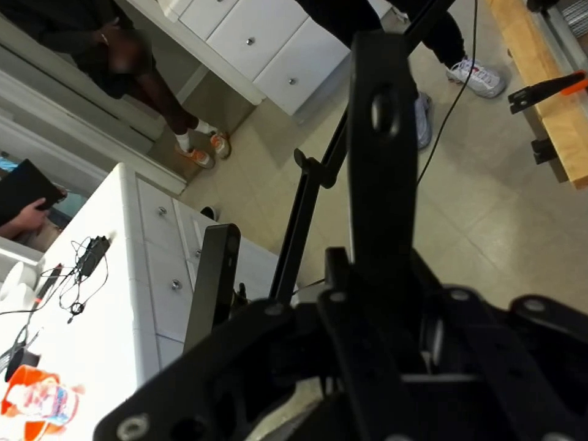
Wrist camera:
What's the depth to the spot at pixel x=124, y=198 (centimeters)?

About 133.5 cm.

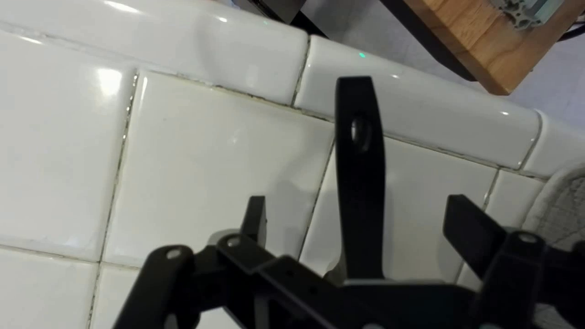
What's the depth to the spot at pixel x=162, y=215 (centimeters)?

About 19.0 cm.

